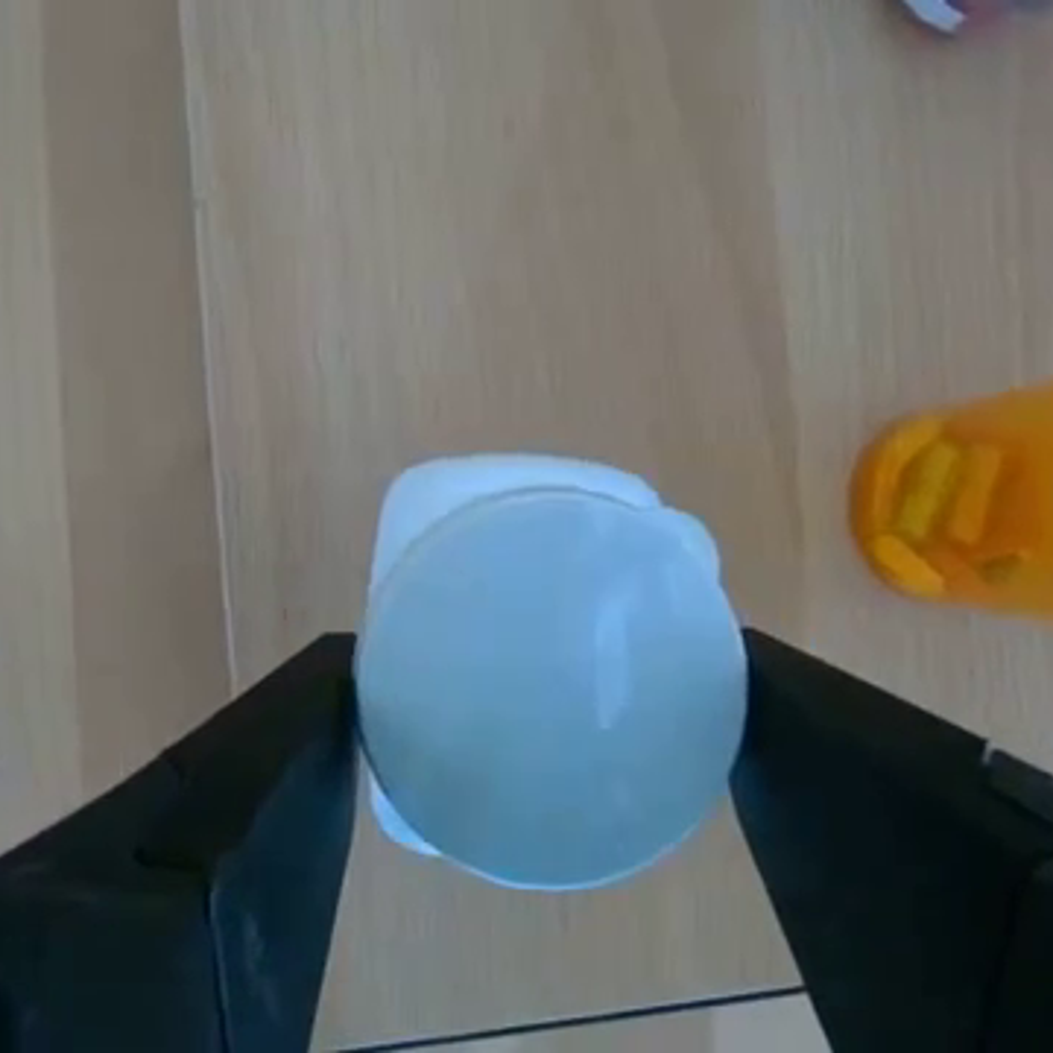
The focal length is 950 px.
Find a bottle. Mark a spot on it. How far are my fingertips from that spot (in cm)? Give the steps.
Where the fingertips would meet: at (537, 681), depth ≈ 10.9 cm
Bottle: at (551, 680), depth ≈ 8.8 cm
Forward = object depth - fingertip depth = 8.8 - 10.9 = -2.1 cm
Right of the fingertips ≈ -0.1 cm
Down from the fingertips ≈ -0.4 cm
Straight-line distance = sqrt(forward^2 + right^2 + down^2) = sqrt((-2.1)^2 + (-0.1)^2 + (-0.4)^2) = 2.1 cm
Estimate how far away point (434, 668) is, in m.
0.087
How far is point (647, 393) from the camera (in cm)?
17.6
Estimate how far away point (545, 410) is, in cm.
17.5
